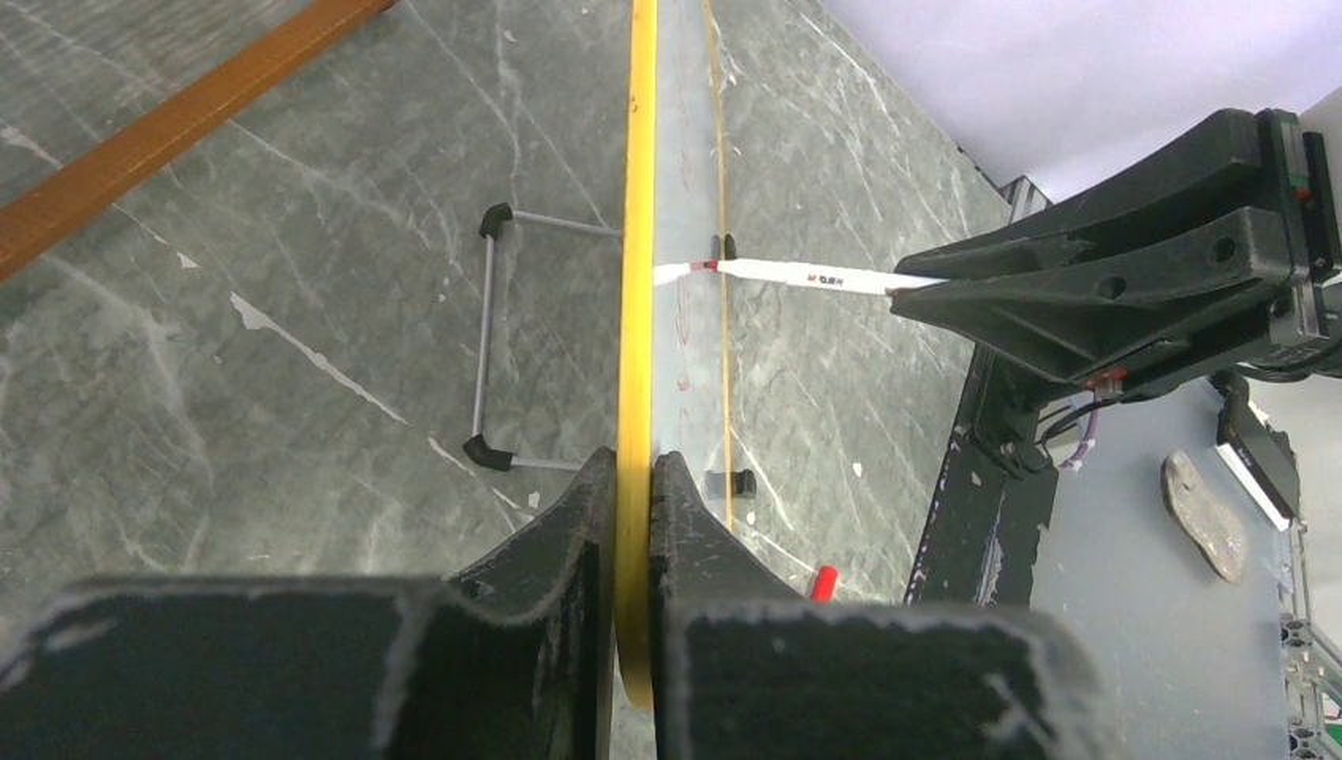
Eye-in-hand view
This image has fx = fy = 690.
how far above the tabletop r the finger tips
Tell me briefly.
The drop is 22.1 centimeters.
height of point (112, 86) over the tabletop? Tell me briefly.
Its height is 0.0 centimeters.
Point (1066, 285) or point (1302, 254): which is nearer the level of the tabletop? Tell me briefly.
It's point (1066, 285).
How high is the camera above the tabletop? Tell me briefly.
The camera is at 35.0 centimeters.
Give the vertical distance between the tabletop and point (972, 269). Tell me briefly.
Its height is 20.2 centimeters.
